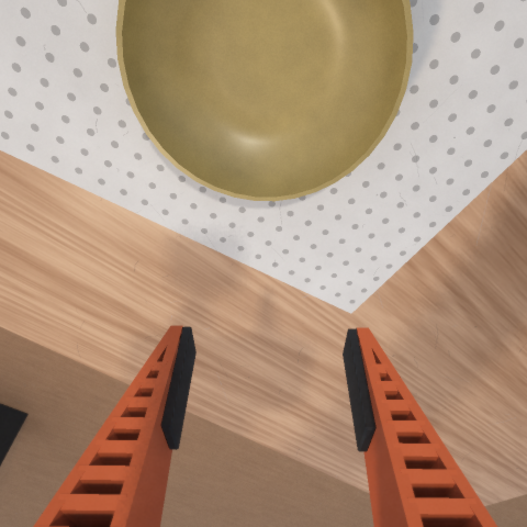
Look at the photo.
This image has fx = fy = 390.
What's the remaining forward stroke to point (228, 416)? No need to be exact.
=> The gripper's remaining advance to be level with point (228, 416) is 17 cm.
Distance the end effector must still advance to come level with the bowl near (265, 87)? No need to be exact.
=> Looking down the gripper's axis, the fingertips are behind the bowl by 18 cm.
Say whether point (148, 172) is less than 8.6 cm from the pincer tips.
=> No.
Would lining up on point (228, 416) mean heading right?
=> No.
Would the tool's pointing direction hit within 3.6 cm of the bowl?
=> Yes.
